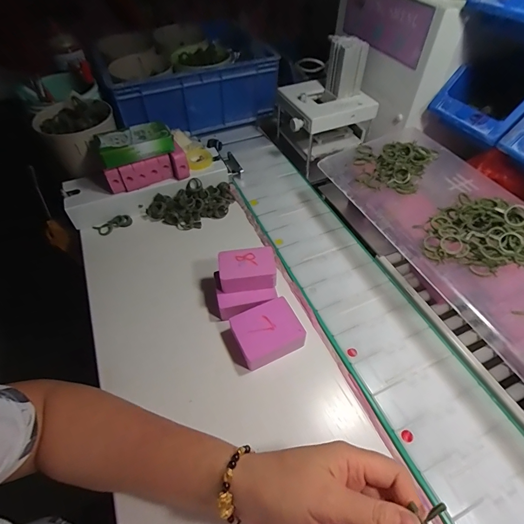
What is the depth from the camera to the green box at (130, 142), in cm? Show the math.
Edges: (99, 153), (172, 135)
True size across the line of sight ≈ 11.1 cm
Size in pixels = √((172 - 99)² + (153 - 135)²) = 75 px
Focal length ≈ 330 px
Depth = focal length · true size / size in pixels = 330 · 11.1 / 75 = 48.8 cm
